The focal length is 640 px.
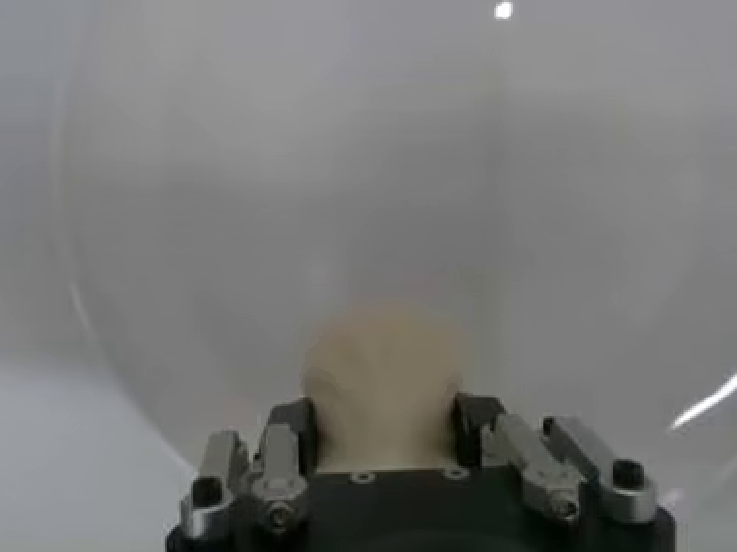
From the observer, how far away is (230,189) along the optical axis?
0.850ft

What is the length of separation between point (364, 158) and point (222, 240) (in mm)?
67

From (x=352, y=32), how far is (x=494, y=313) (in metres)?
0.130

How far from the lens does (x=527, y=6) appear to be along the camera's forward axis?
0.878ft

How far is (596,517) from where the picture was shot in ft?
0.487

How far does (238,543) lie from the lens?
139 mm

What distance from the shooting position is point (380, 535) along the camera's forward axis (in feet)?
0.456

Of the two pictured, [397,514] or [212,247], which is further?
[212,247]

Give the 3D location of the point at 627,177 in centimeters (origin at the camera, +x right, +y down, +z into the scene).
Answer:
(10.8, -4.1, 26.9)

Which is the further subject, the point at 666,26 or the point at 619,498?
the point at 666,26

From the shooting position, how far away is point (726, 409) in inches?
10.57

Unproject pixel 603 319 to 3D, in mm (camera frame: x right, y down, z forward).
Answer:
(97, 18, 267)

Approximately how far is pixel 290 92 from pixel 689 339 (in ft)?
0.636

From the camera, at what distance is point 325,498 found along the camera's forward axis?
0.154 m

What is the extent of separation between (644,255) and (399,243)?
0.336 feet

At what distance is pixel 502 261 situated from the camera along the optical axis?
266 millimetres

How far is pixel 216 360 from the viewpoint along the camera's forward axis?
25.7 centimetres

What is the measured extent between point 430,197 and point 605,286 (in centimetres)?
8.2

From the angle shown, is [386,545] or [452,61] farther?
[452,61]

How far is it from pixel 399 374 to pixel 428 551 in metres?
0.089

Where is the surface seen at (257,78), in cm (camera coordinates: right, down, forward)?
(-4.5, -8.0, 25.9)
